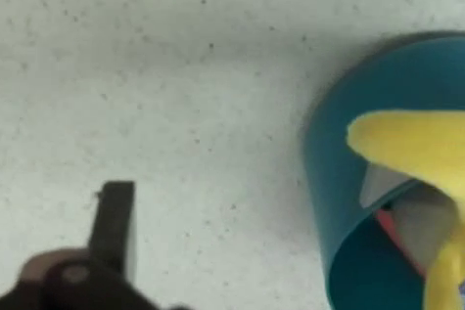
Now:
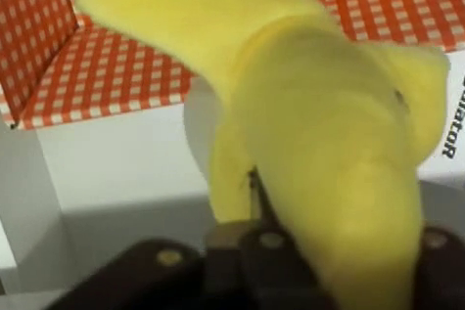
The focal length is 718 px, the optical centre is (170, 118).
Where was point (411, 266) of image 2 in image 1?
on the gripper
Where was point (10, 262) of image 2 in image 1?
out of view
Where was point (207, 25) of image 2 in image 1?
moved
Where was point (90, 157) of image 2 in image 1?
out of view
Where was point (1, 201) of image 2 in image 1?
out of view
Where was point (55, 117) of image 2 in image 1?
out of view
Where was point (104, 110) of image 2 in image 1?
out of view
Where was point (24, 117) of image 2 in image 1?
out of view
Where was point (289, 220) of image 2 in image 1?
on the gripper
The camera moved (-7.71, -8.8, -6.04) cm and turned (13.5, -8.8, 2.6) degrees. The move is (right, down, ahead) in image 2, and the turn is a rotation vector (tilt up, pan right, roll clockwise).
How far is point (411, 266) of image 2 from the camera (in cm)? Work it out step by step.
Same point in image 1: it moves with the camera, so can't triangulate
Depth ≈ 12.2 cm
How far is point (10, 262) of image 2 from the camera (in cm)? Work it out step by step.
Same point in image 1: out of view, so can't triangulate
Depth ≈ 44.4 cm
